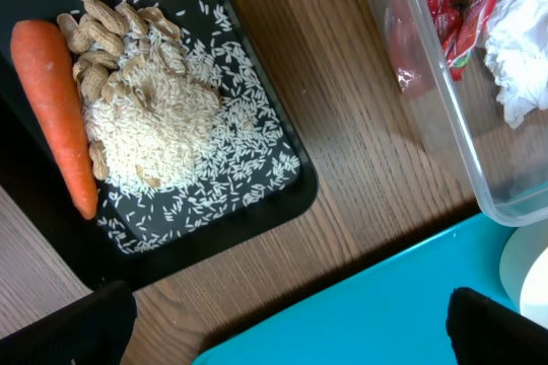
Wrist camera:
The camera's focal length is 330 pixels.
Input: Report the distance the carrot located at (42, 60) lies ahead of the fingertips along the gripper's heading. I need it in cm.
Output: 14.0 cm.
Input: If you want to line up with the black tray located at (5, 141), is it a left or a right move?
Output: Left.
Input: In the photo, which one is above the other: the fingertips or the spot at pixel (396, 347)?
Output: The fingertips.
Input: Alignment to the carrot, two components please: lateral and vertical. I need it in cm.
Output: Left 15.2 cm / up 5.2 cm.
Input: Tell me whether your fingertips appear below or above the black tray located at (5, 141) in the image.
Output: Below.
